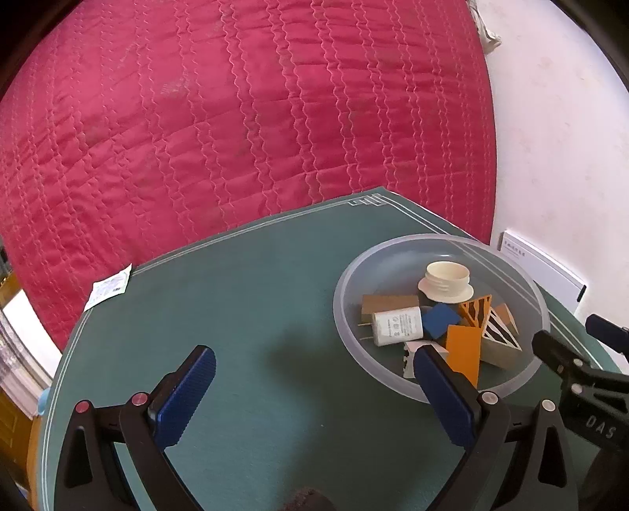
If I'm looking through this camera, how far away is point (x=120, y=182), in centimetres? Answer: 37.0 centimetres, roughly.
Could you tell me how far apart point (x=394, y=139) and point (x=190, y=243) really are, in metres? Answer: They're about 0.536 metres apart.
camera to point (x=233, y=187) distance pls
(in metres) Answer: That's 0.465 metres.
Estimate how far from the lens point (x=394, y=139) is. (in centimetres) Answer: Estimated at 49.3 centimetres.
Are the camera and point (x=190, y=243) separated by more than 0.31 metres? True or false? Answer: true
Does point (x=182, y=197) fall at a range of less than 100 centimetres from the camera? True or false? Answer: true
